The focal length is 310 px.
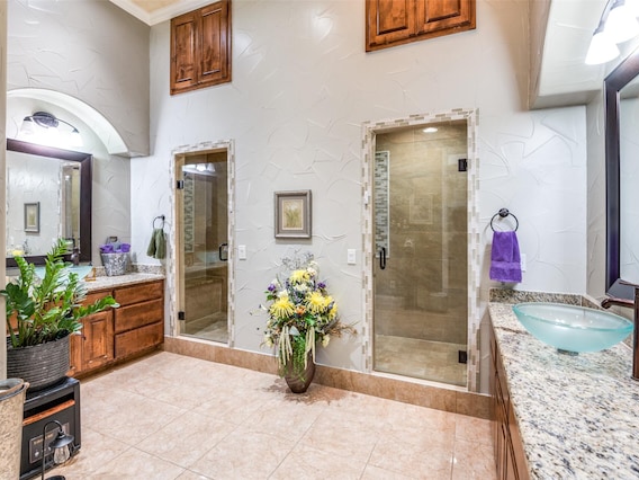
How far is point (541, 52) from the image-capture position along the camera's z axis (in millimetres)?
1637

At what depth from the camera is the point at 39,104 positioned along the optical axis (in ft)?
10.3

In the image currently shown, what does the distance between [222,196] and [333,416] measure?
2.57 metres

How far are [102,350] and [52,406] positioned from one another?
1153 mm

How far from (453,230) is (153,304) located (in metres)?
3.53

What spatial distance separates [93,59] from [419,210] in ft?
12.7

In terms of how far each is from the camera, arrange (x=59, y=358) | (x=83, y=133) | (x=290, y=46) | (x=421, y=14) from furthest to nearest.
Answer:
1. (x=83, y=133)
2. (x=290, y=46)
3. (x=421, y=14)
4. (x=59, y=358)

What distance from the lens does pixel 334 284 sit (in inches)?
110

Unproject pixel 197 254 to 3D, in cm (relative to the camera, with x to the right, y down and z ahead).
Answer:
(-149, 17, 383)

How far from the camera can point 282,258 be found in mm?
3022

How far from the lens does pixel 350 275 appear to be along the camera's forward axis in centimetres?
273

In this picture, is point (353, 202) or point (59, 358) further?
point (353, 202)

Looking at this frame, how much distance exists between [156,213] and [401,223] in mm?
2925

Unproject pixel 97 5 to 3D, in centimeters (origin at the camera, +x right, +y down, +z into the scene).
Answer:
(-228, -241, 326)

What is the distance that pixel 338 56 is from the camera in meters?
2.75

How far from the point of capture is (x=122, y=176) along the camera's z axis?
149 inches

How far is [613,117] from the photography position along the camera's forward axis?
1.62m

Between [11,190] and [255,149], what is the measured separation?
2.23 meters

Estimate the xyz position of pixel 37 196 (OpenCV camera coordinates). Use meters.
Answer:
(-2.74, -0.42, 3.10)

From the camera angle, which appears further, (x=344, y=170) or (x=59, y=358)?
(x=344, y=170)

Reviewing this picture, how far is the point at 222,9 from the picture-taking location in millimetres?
3274

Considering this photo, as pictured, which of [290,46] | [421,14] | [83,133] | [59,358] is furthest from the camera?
[83,133]

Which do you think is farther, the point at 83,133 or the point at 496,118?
the point at 83,133
